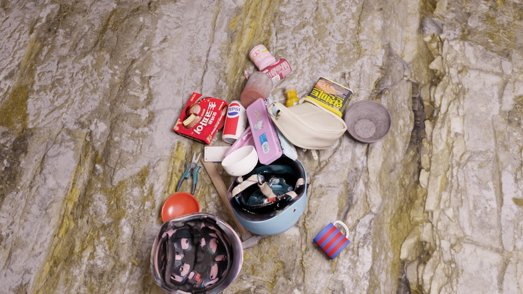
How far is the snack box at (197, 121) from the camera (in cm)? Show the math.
Edge pixels: (209, 96), (194, 140)
True size ≈ 15.5 cm
Size in pixels = sqrt((209 - 194)^2 + (140 - 96)^2) = 46 px
Focal length ≈ 370 px
Distance from the camera = focal length * true size / size in pixels = 370 * 15.5 / 46 = 124.7 cm
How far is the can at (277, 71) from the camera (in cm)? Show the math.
Edge pixels: (263, 72), (286, 60)
True size ≈ 9.2 cm
Size in pixels = sqrt((286 - 263)^2 + (72 - 60)^2) = 26 px
Distance from the camera = focal length * true size / size in pixels = 370 * 9.2 / 26 = 130.9 cm
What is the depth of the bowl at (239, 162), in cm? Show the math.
Edge pixels: (225, 170), (256, 152)
True size ≈ 10.5 cm
Size in pixels = sqrt((256 - 225)^2 + (170 - 152)^2) = 36 px
Distance from the camera = focal length * true size / size in pixels = 370 * 10.5 / 36 = 107.9 cm
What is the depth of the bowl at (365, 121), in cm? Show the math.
Edge pixels: (344, 120), (391, 120)
True size ≈ 15.0 cm
Size in pixels = 391 - 344 = 47 px
Distance from the camera = focal length * true size / size in pixels = 370 * 15.0 / 47 = 118.1 cm
